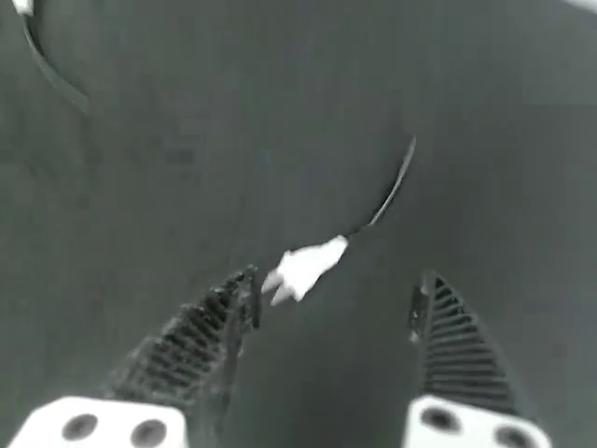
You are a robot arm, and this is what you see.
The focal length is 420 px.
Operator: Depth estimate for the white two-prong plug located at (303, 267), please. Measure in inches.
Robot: 10.6
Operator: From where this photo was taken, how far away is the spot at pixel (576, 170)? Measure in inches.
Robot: 12.1
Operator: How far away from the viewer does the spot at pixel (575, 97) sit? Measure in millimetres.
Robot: 304
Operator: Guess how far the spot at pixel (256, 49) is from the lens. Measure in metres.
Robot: 0.255
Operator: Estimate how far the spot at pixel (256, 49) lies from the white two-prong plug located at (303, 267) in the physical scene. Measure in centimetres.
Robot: 13.6
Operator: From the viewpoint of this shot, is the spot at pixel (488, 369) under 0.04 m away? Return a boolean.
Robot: False
